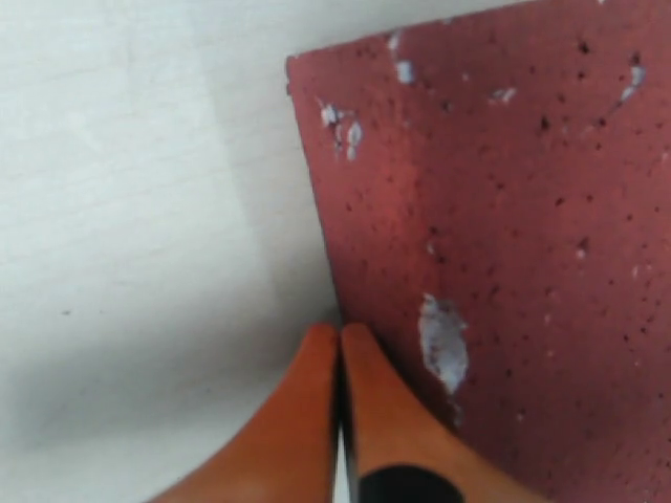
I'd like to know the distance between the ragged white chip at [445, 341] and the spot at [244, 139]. 6.1 cm
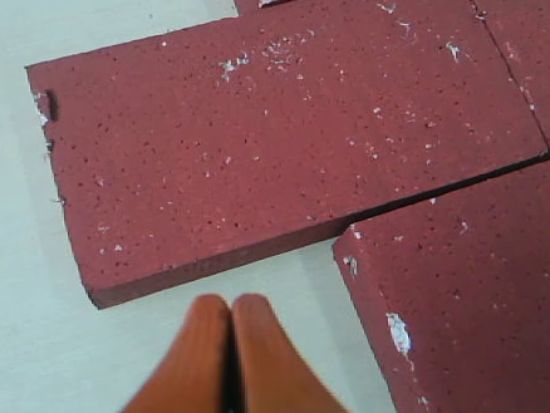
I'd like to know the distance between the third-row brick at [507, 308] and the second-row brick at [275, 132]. 13.1 cm
